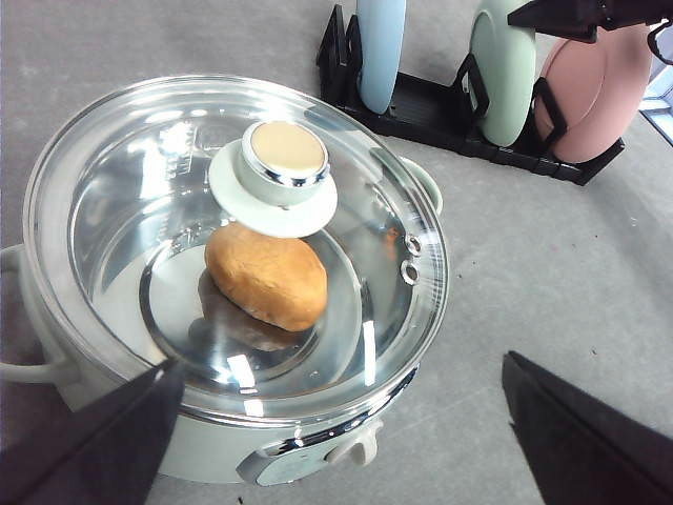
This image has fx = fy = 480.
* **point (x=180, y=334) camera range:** 33.2 cm.
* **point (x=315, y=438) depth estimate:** 24.2 cm.
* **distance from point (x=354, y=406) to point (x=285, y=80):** 46.9 cm.
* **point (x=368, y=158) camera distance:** 36.2 cm.
